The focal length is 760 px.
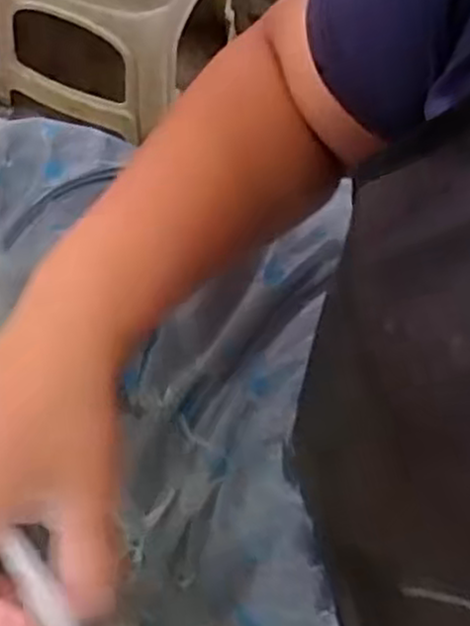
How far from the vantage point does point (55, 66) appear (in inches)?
36.86

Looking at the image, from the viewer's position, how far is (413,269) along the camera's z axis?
26.4cm

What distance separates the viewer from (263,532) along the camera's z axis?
0.444 meters

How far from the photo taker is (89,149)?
540 millimetres

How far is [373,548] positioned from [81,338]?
0.428 ft

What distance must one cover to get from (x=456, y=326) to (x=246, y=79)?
18.3 centimetres

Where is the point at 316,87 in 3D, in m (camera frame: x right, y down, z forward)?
(0.037, -0.105, 0.350)

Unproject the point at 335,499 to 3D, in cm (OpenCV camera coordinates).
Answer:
(3.6, 6.8, 31.9)

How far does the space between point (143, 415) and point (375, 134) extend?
251mm

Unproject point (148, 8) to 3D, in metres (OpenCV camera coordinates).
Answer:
(-0.095, -0.350, 0.824)

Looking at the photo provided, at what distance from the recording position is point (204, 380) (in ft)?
1.678

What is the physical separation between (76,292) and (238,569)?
0.725 feet

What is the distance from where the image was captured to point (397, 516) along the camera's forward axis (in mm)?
277

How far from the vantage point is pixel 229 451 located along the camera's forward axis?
1.642 ft

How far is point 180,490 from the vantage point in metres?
0.543

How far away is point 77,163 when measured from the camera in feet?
1.727
